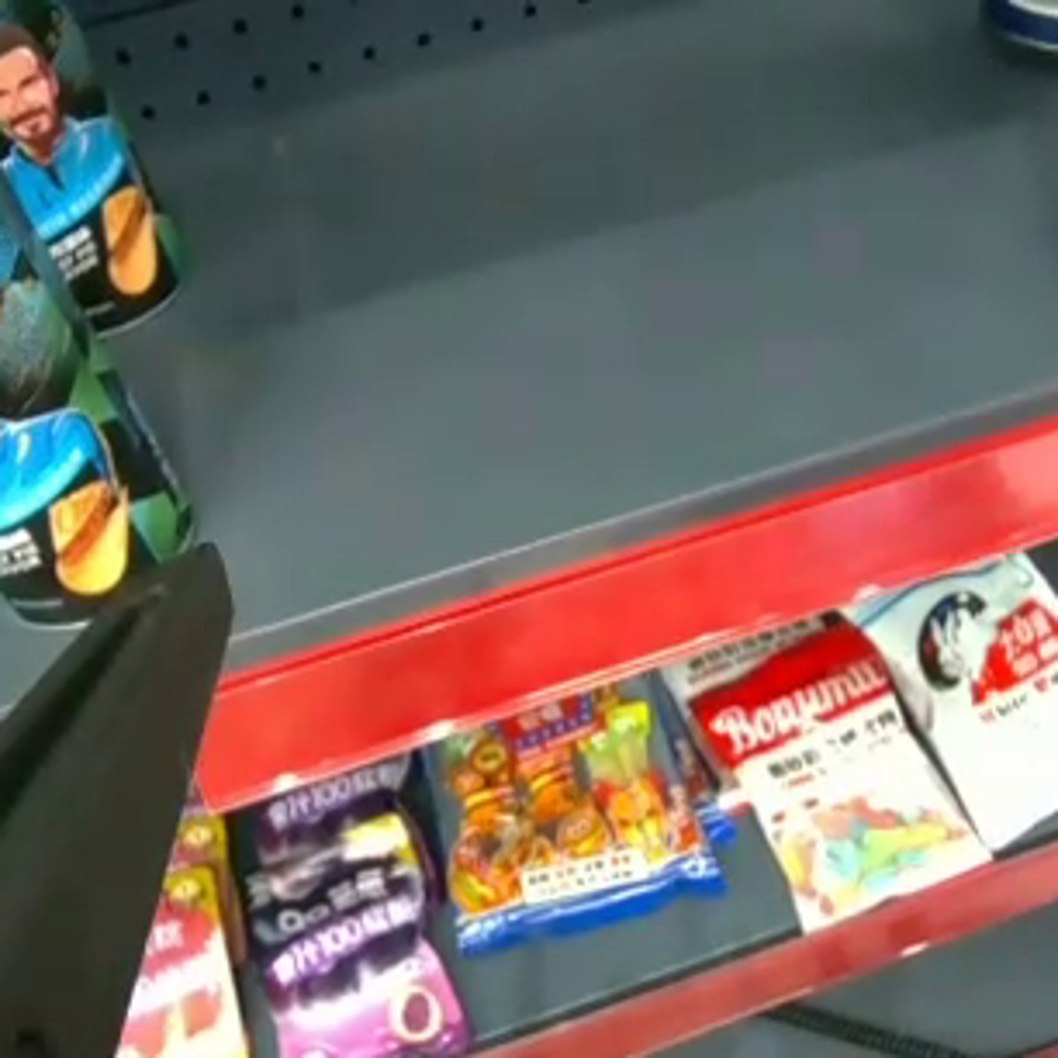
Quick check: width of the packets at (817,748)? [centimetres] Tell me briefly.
The real-world width of the packets at (817,748) is close to 10.7 cm.

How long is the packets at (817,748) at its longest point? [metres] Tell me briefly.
The estimate for the length of the packets at (817,748) is 0.167 m.

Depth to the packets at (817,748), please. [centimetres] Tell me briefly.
Looking through the camera, the packets at (817,748) is about 71.0 cm away.

